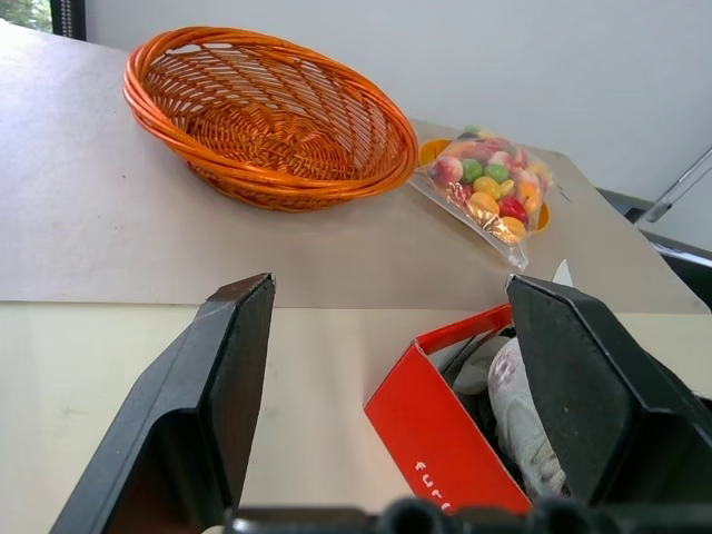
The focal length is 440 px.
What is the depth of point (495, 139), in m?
0.496
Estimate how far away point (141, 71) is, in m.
0.286
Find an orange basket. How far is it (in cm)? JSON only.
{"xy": [275, 122], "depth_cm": 42.7}
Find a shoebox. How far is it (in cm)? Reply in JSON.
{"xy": [451, 467], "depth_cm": 21.3}
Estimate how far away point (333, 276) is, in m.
0.329
